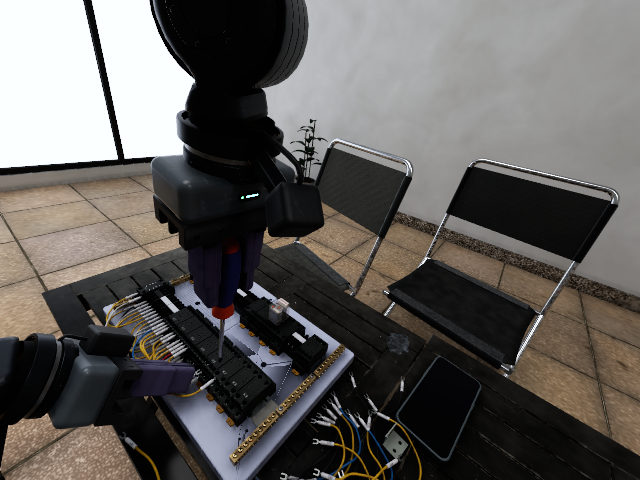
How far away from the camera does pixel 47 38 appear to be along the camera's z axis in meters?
1.72

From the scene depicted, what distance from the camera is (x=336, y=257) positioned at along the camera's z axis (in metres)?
1.60

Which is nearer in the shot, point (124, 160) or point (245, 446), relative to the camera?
point (245, 446)

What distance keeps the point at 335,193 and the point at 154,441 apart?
812mm

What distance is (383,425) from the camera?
1.216 feet

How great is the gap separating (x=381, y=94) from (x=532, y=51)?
34.59 inches

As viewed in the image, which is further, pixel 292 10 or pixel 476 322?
pixel 476 322

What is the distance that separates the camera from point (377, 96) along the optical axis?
6.602 ft

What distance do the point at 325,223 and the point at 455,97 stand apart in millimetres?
1176

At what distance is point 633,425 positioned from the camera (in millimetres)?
906

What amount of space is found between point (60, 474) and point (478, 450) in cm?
88.3

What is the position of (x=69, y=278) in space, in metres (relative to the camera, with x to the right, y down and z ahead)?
(-1.084, 0.167, 1.165)

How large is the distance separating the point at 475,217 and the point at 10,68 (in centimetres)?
275.1

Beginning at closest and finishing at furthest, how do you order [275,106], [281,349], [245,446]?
[245,446], [281,349], [275,106]

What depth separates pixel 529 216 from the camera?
0.93 meters

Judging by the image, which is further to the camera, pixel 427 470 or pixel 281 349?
pixel 281 349

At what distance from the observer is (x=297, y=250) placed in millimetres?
1050

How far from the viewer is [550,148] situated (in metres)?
1.52

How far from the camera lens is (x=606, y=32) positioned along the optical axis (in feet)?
4.19

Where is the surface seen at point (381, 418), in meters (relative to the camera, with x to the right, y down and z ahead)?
(0.086, 0.251, 0.378)

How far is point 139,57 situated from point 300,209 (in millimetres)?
2824

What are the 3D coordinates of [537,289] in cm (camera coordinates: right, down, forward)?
(128.0, 29.1, 158.4)

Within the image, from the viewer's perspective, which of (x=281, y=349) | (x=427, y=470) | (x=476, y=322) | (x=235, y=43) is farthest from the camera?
(x=476, y=322)
